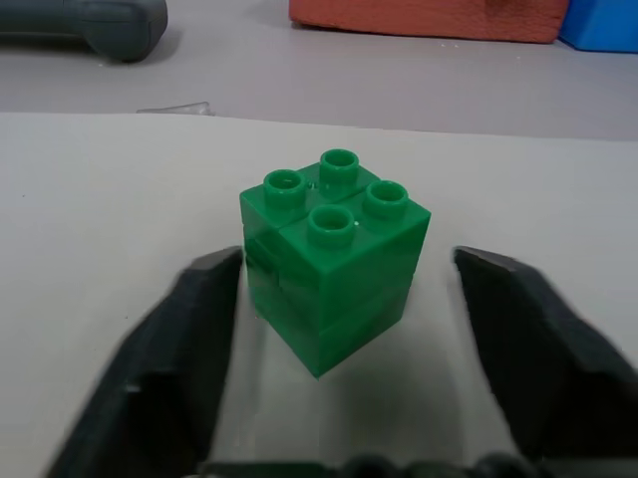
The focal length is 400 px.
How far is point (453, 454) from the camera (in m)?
0.08
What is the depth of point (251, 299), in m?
0.11
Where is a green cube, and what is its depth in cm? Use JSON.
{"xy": [335, 233], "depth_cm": 7.6}
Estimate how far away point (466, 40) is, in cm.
33.5
